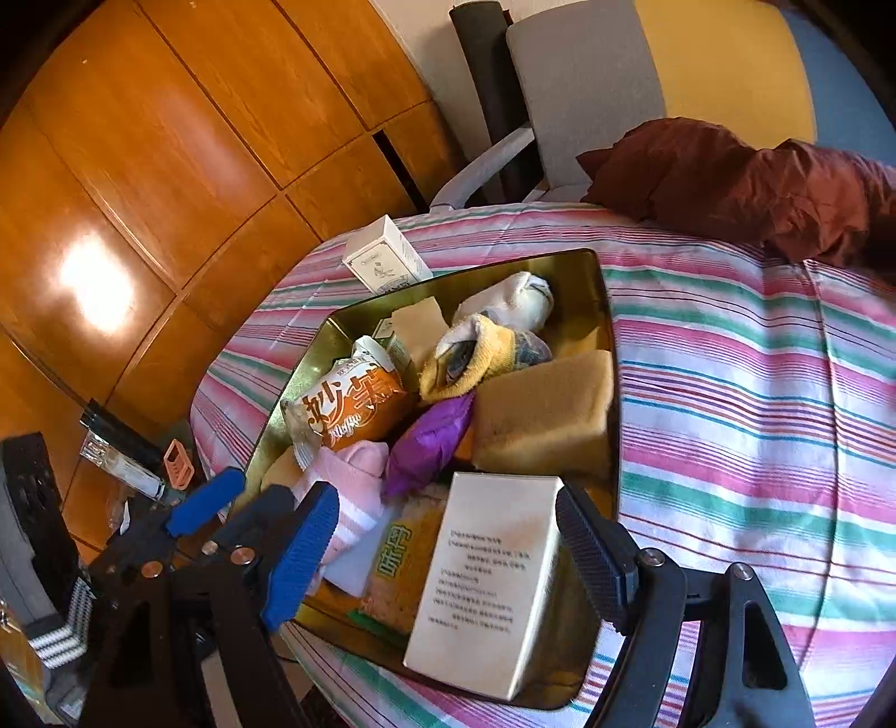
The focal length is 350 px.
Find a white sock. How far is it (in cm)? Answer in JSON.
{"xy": [520, 296], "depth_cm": 22.9}
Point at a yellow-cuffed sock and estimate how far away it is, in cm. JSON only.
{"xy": [476, 352], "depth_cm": 18.9}
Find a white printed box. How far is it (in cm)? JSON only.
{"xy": [487, 583], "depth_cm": 12.2}
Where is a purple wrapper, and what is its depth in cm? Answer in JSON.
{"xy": [425, 442], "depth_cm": 17.8}
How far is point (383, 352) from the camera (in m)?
0.266
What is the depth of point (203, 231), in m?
0.631
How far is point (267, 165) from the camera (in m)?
0.691
